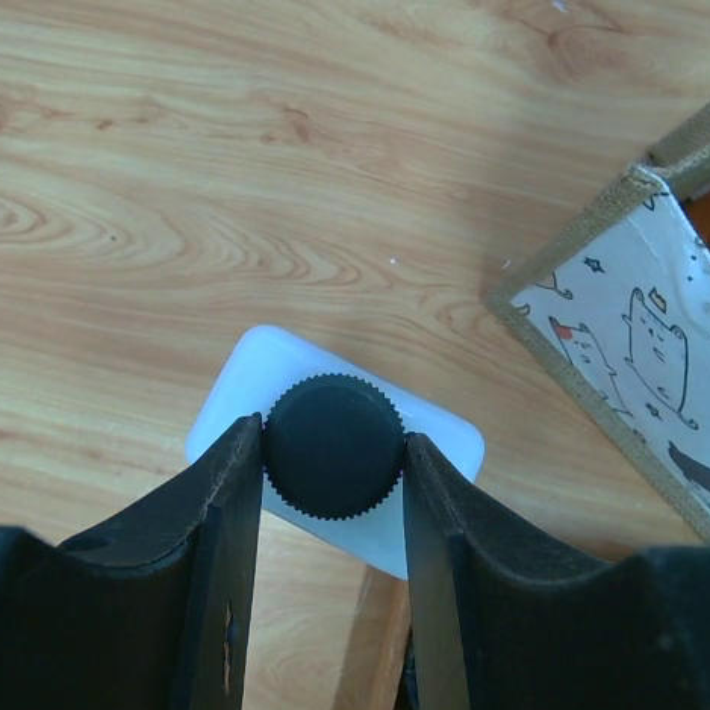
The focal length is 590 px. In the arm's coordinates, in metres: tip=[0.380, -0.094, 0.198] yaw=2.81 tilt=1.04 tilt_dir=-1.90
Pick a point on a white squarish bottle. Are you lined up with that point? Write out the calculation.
White squarish bottle: at (453, 436)
Where the gripper would land, going straight down: (336, 442)
Error right in the image ≈ 0.032 m
Error up in the image ≈ 0.003 m
Image right, in the arm's axes = (cos(yaw), sin(yaw)) = (cos(2.81), sin(2.81)) = (-0.946, 0.326)
Image up, in the arm's axes = (-sin(yaw), cos(yaw)) = (-0.326, -0.946)
Move = error right · image right + error up · image up = 0.032 · (-0.946, 0.326) + 0.003 · (-0.326, -0.946) = (-0.031, 0.008) m
New position = tip + move = (0.380, -0.094) + (-0.031, 0.008) = (0.349, -0.086) m
Distance to move = √((-0.031)² + 0.008²) = 0.032 m
Lined up (within 0.02 m)? 0.032 ≥ 0.02, so no
